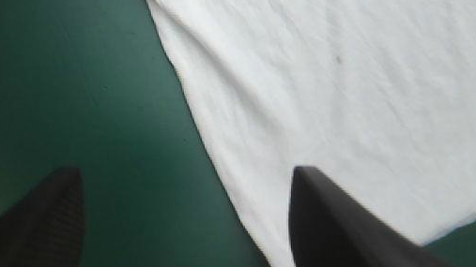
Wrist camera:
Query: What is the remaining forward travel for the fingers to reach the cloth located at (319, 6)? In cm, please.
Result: approximately 25.2cm
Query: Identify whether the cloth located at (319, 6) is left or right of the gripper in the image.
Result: right
